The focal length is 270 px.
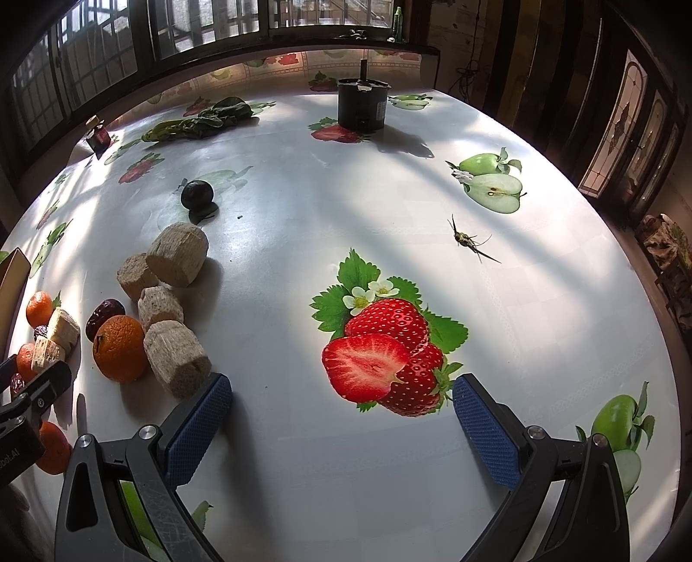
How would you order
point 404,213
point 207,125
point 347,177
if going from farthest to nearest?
point 207,125, point 347,177, point 404,213

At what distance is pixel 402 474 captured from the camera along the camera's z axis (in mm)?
91

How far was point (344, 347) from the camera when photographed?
4.80 inches

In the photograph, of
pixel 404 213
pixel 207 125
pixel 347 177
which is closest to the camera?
pixel 404 213

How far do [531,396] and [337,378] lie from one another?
0.102 m

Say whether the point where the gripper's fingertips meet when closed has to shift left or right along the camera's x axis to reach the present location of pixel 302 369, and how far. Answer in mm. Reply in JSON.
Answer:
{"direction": "left", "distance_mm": 19}

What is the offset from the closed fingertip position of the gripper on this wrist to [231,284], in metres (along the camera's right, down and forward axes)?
(-0.064, -0.045, 0.012)

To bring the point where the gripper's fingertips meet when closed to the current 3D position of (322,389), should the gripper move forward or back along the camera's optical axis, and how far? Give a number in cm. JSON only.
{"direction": "back", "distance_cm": 1.8}

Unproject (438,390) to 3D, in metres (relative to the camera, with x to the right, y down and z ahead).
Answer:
(0.044, 0.042, 0.110)

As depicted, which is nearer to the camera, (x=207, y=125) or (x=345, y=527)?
(x=345, y=527)

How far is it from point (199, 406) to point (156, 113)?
67.8 centimetres

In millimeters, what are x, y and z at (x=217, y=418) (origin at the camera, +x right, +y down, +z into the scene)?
(-50, 48, 91)

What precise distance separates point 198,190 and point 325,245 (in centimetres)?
11.2

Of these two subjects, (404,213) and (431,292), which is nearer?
(431,292)

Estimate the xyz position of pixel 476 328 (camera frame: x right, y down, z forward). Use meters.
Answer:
(0.071, 0.016, 0.127)

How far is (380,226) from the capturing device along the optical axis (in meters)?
0.168

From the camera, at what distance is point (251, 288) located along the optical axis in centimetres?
14.0

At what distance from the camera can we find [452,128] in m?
0.264

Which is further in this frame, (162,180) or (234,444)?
(162,180)

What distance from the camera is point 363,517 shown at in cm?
8.1

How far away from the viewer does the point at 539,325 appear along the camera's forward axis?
127mm

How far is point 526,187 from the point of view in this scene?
0.181 meters

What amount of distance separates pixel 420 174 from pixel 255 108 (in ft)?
1.022

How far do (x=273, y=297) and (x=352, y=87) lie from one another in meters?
0.249

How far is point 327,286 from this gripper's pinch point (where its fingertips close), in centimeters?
4.5

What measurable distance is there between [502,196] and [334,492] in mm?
242

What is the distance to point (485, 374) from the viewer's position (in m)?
0.114
